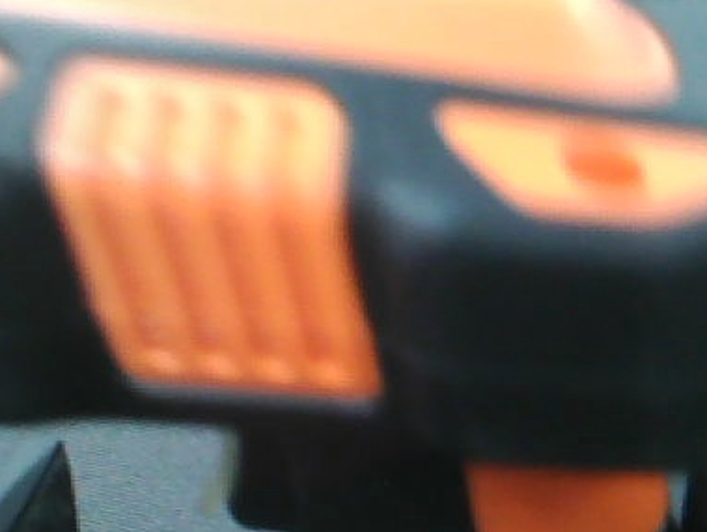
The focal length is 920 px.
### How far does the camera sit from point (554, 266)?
2.0 inches

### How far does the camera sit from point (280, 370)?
2.4 inches

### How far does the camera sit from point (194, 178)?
2.6 inches

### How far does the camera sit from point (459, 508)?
3.0 inches

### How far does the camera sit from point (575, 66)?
2.3 inches

